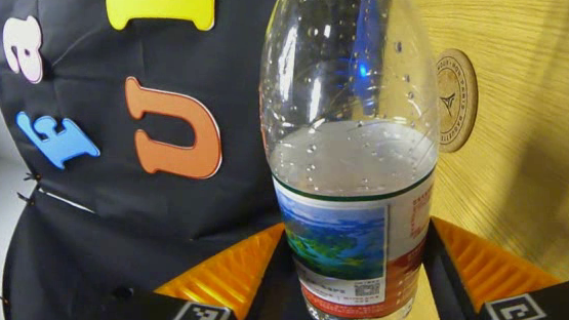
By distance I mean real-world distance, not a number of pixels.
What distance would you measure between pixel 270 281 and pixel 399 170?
0.213ft

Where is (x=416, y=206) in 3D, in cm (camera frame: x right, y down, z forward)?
(4.3, 2.0, 10.3)

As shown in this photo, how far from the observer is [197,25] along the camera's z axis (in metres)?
0.605

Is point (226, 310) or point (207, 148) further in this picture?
point (207, 148)

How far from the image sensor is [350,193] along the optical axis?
9.6 cm

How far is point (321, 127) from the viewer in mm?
92

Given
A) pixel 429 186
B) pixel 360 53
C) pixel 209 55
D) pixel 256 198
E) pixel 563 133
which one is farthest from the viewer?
pixel 256 198

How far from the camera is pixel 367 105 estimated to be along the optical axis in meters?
0.087

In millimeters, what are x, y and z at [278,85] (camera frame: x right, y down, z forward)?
(-2, -25, 95)

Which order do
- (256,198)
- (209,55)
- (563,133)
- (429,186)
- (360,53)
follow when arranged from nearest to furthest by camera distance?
(360,53) → (429,186) → (563,133) → (209,55) → (256,198)

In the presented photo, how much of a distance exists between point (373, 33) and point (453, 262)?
0.093m

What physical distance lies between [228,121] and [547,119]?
25.38 inches

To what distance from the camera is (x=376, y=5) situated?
79 millimetres

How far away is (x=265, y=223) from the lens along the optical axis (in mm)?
871

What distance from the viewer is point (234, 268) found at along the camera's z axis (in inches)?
4.60

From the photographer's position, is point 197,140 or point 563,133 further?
point 197,140

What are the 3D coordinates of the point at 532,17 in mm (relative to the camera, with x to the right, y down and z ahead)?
(156, -97, 142)

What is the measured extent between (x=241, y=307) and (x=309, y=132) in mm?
67

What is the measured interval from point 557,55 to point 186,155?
2.574ft

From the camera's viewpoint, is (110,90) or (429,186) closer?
(429,186)

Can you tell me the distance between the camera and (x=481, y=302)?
7.7 cm

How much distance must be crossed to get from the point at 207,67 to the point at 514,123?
0.609 meters

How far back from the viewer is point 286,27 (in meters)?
0.088
